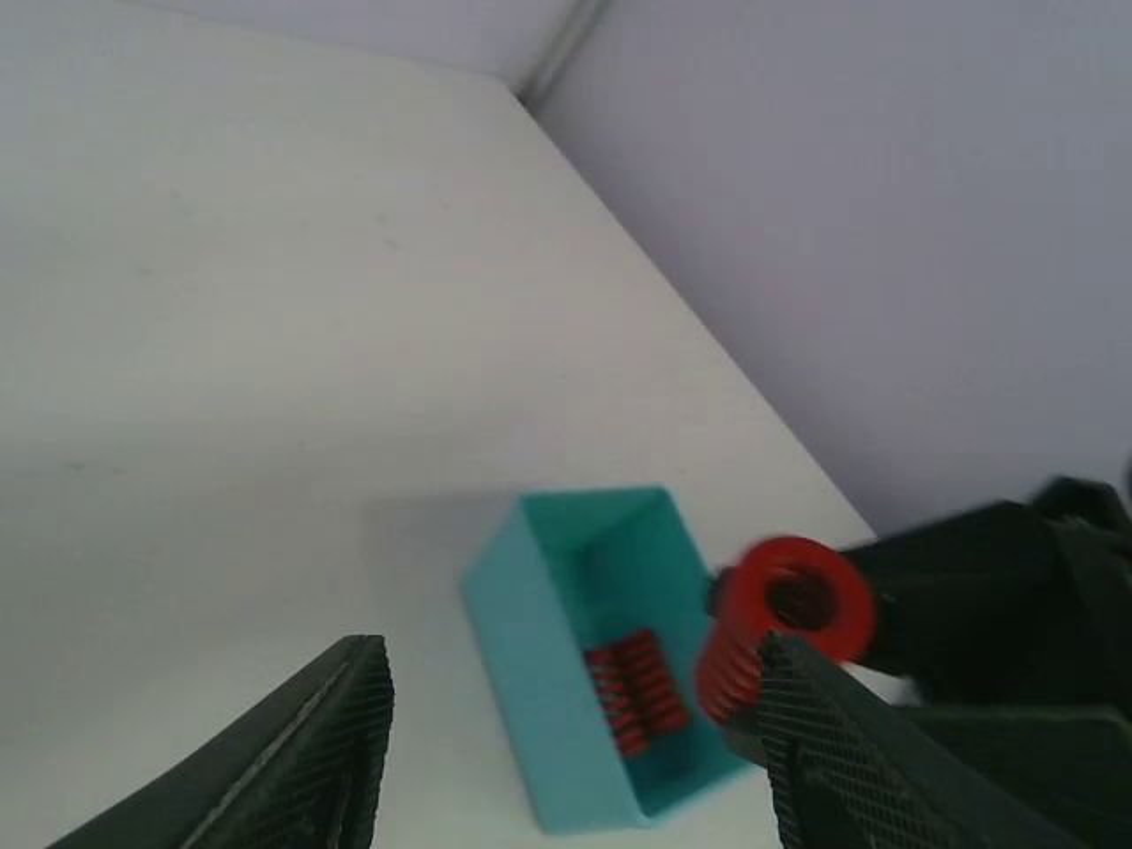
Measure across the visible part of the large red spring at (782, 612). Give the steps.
True span: about 3.5 cm
Edges: (704, 649), (859, 576)
Span in pixels = sqrt((859 - 704)^2 + (649 - 576)^2) = 171 px
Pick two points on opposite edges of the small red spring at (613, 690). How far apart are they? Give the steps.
True span: about 5.5 cm
Edges: (598, 648), (636, 752)
Span in pixels = sqrt((636 - 598)^2 + (752 - 648)^2) = 111 px
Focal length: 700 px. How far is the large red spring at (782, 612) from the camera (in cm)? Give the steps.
Distance from the camera = focal length * true span / span in pixels = 700 * 3.5 / 171 = 14.3 cm
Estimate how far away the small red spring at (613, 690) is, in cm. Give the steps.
Distance from the camera = focal length * true span / span in pixels = 700 * 5.5 / 111 = 34.7 cm
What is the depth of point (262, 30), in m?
0.534
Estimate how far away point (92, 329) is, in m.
0.315
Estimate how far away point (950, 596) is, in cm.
16.0
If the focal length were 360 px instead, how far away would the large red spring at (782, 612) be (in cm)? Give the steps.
Distance from the camera = focal length * true span / span in pixels = 360 * 3.5 / 171 = 7.4 cm
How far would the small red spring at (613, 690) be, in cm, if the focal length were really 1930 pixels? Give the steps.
Distance from the camera = focal length * true span / span in pixels = 1930 * 5.5 / 111 = 95.6 cm
